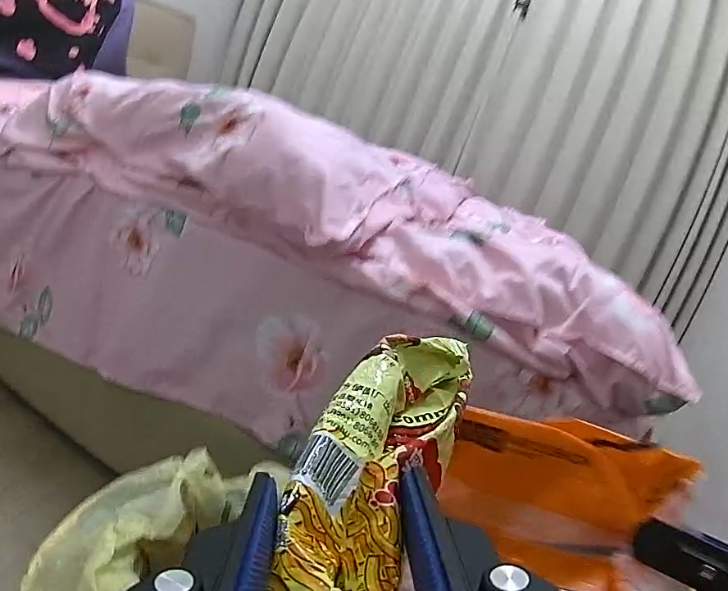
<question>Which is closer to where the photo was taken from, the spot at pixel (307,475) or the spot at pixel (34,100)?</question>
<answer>the spot at pixel (307,475)</answer>
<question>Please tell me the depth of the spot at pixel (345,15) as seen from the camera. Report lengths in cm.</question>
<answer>231.6 centimeters</answer>
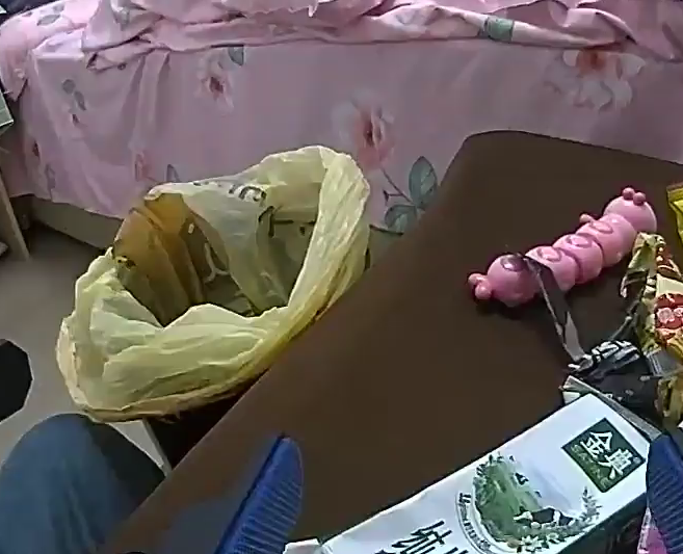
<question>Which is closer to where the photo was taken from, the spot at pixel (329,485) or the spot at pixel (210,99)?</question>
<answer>the spot at pixel (329,485)</answer>
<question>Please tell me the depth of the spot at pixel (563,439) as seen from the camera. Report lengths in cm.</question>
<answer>23.6 centimeters</answer>
